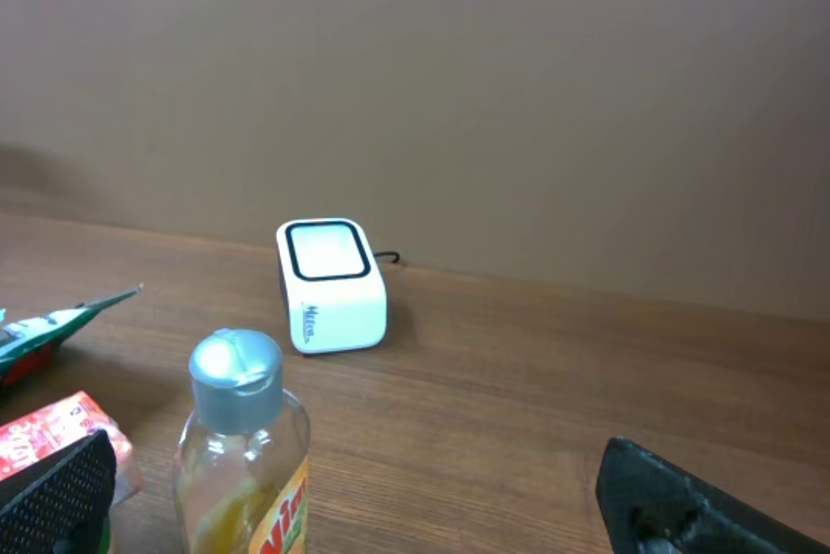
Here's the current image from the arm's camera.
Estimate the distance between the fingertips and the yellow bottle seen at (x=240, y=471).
My estimate: 94 mm.
